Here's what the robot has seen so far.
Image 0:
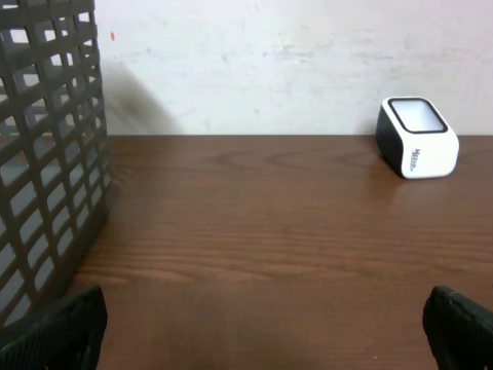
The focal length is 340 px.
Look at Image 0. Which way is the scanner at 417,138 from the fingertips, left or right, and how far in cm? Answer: 21.4cm to the right to line up with the scanner at 417,138.
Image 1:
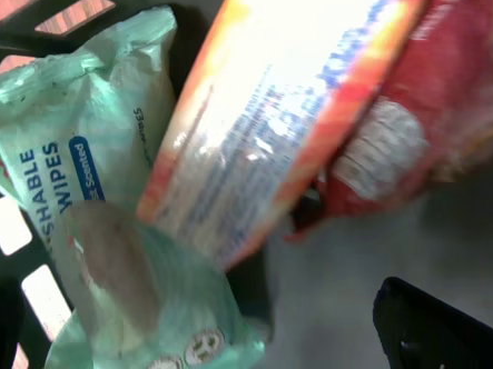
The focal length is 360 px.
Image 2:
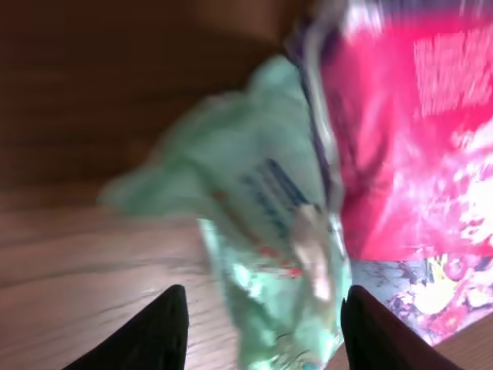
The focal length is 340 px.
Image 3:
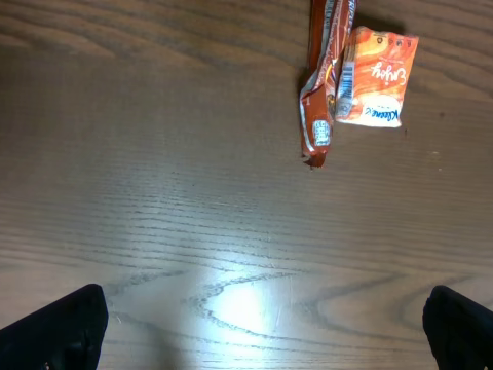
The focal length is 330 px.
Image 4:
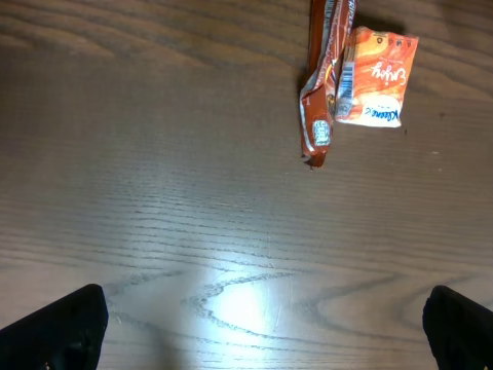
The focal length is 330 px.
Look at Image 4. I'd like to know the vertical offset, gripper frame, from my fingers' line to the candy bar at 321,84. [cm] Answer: The candy bar at 321,84 is 3.0cm up.
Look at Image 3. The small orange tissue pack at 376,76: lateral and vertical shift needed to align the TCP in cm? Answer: Adjust 8.7cm to the right and 3.4cm up.
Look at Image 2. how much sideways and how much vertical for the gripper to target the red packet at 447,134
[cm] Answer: You'd go 5.4cm to the right and 4.3cm up.
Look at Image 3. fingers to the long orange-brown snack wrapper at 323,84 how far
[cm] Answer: roughly 19.9cm
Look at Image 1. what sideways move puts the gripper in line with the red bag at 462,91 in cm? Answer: 5.5cm to the right or so.
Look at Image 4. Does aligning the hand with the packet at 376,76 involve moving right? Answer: Yes
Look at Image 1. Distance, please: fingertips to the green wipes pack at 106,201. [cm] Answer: 3.4cm.
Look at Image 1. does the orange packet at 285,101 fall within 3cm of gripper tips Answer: No
